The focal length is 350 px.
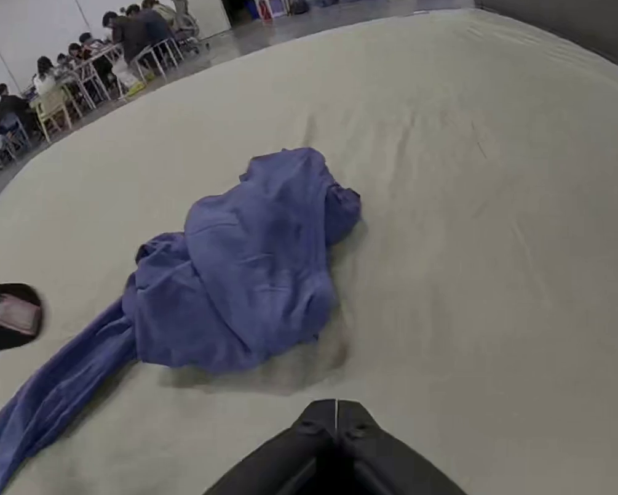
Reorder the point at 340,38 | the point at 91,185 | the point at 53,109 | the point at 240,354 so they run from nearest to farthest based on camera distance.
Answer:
the point at 240,354, the point at 91,185, the point at 340,38, the point at 53,109

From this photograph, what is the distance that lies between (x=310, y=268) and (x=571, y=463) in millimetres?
229

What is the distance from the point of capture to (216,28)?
5.932m

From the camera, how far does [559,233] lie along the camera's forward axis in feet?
0.848

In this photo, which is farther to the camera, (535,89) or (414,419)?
(535,89)

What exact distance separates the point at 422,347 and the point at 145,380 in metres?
0.236

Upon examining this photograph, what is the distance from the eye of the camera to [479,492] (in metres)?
0.153

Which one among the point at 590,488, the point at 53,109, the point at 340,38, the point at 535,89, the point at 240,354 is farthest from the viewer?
the point at 53,109

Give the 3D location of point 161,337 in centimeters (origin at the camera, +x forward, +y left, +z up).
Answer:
(25.0, 11.5, -6.8)

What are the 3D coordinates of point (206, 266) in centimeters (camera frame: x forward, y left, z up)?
(26.4, 7.9, -1.4)

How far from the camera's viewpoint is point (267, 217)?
0.913ft

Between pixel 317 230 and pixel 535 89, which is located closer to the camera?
pixel 317 230

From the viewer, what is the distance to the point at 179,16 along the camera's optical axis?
4490 mm

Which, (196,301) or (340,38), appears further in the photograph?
(340,38)

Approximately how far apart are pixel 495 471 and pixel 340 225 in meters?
0.233

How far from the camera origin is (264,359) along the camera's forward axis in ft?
0.832

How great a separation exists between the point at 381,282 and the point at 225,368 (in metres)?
0.142

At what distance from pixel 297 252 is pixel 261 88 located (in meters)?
0.605

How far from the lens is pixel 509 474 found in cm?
15.4

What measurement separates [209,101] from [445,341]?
2.575 ft

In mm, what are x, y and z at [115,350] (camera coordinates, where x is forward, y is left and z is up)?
(294, 187, -96)

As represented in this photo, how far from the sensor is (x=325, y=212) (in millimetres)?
297

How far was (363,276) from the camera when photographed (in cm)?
29.1
